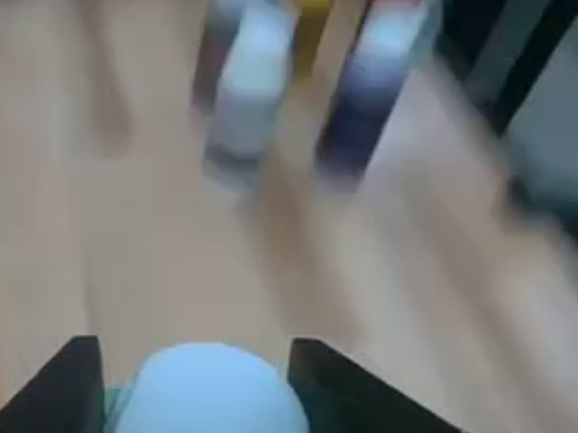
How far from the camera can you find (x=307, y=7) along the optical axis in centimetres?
46.3

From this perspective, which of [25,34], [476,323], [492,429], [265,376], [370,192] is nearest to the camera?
[265,376]

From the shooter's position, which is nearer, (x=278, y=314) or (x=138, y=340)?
(x=138, y=340)

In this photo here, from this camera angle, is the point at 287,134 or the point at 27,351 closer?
the point at 27,351

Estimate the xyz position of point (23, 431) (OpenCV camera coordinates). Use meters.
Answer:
(-0.027, 0.022, 0.068)

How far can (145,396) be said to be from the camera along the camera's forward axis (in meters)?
0.09

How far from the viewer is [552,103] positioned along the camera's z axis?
84.94 inches

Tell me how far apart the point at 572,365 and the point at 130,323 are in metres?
0.22

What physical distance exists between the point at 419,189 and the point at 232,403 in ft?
1.22

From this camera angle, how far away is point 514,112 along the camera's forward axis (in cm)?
82.4

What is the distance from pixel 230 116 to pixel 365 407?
30.8cm

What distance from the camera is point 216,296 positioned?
0.36 metres

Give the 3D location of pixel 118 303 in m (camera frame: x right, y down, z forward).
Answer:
(-0.083, 0.042, 0.342)

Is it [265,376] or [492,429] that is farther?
[492,429]

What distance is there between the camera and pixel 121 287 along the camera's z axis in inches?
13.72

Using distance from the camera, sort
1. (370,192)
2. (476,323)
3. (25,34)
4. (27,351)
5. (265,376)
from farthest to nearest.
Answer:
(25,34) > (370,192) > (476,323) > (27,351) > (265,376)

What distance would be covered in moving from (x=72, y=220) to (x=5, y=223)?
0.04 m

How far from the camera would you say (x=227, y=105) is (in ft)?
1.24

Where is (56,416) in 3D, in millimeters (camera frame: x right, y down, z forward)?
(-25, 21, 73)

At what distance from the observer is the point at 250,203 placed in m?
0.41

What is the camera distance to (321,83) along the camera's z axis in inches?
20.22

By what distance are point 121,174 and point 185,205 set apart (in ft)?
0.14

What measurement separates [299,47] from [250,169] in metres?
0.12
